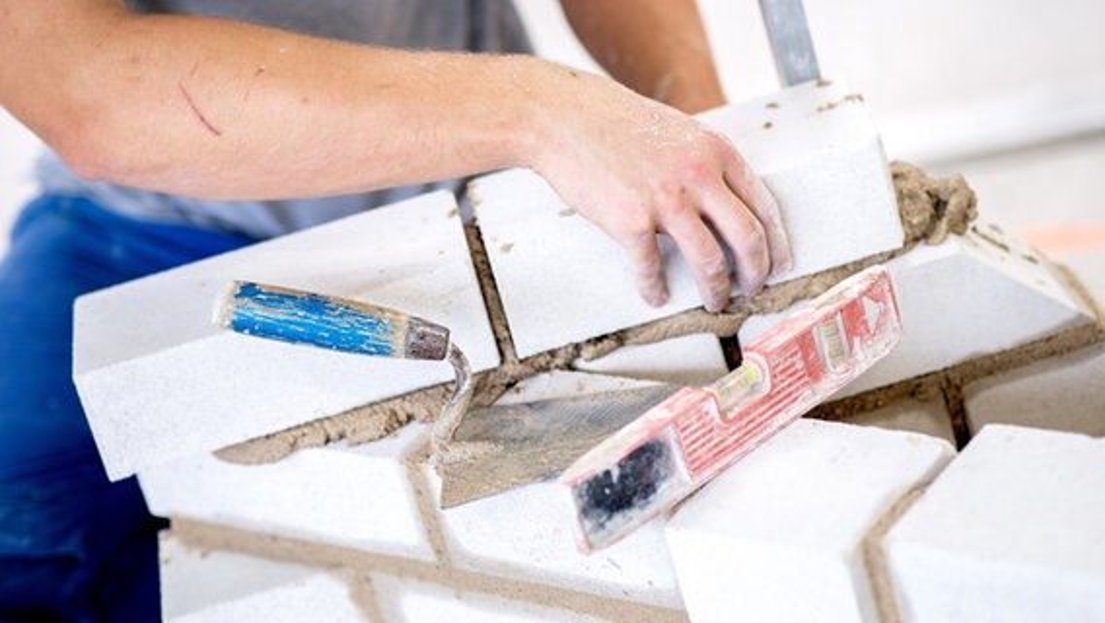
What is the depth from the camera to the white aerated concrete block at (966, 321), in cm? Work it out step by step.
Edge pixels: (835, 398), (1096, 324)
Physical size across the view ~ 16.4 cm
Size in pixels = sqrt((1096 - 835)**2 + (398 - 324)**2) = 271 px
Focal length ~ 2460 px
Distance = focal length * physical size / size in pixels = 2460 * 16.4 / 271 = 148.9 cm
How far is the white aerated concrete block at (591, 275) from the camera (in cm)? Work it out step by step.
Edge pixels: (493, 270), (885, 156)
Physical size across the view ~ 24.4 cm
Size in pixels = sqrt((885 - 493)**2 + (270 - 156)**2) = 408 px
Distance = focal length * physical size / size in pixels = 2460 * 24.4 / 408 = 147.1 cm
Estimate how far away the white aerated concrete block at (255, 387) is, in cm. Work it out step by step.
Edge pixels: (78, 395), (476, 278)
Physical size across the view ~ 25.2 cm
Size in pixels = sqrt((476 - 78)**2 + (395 - 278)**2) = 415 px
Distance = focal length * physical size / size in pixels = 2460 * 25.2 / 415 = 149.4 cm
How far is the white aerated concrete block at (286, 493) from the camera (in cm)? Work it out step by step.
Edge pixels: (139, 476), (413, 439)
Physical size across the view ~ 17.1 cm
Size in pixels = sqrt((413 - 139)**2 + (476 - 439)**2) = 276 px
Distance = focal length * physical size / size in pixels = 2460 * 17.1 / 276 = 152.4 cm
